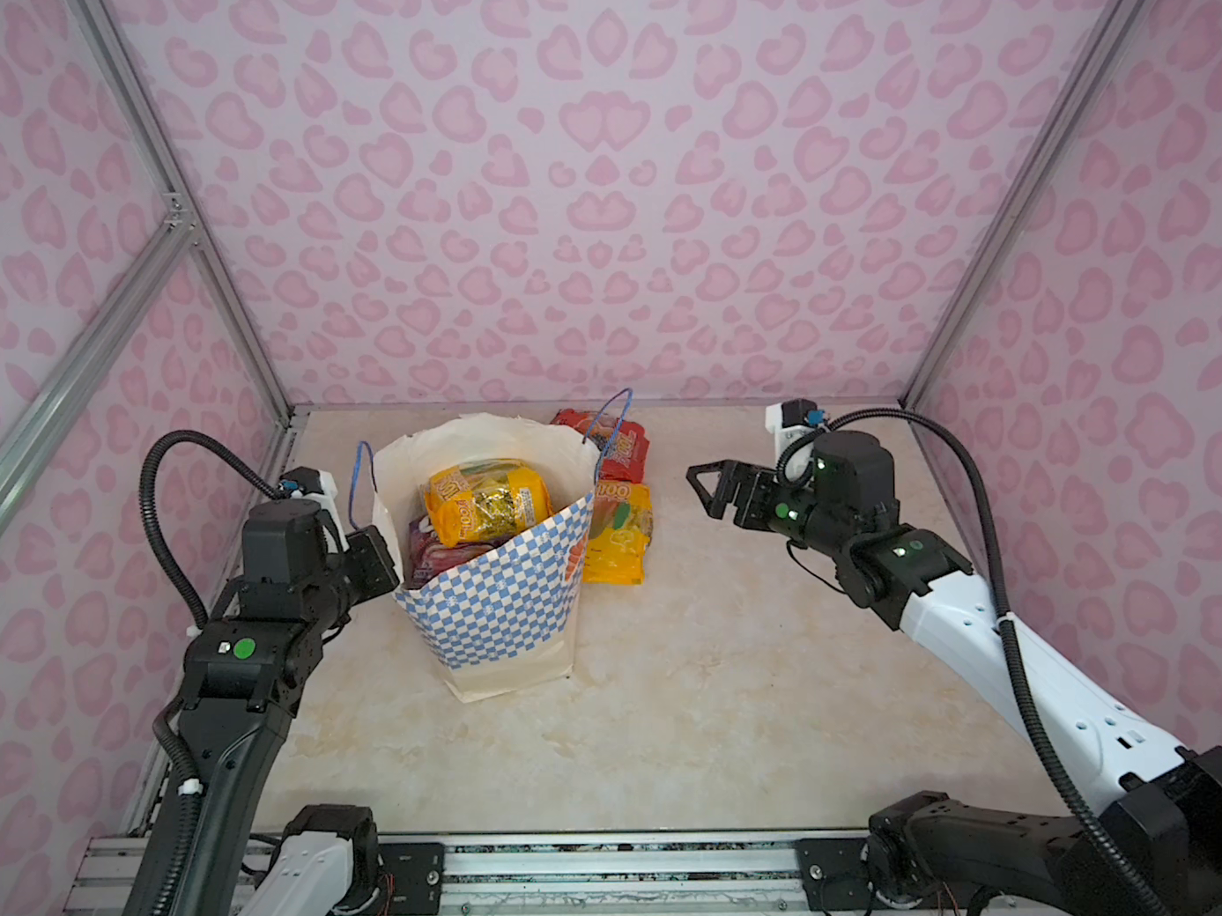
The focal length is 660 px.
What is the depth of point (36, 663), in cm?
71.2
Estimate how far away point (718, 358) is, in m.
1.194
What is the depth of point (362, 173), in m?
0.932
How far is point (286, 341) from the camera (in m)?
1.145
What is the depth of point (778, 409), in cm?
71.7
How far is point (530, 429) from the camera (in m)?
0.864
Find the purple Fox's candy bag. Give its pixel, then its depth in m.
(427, 557), 0.869 m
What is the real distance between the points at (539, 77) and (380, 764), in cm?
89.9
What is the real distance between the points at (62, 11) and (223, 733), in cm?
81.0
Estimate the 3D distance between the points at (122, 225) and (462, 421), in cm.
49.6
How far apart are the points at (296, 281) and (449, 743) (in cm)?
73.8
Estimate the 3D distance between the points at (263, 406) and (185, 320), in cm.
25.7
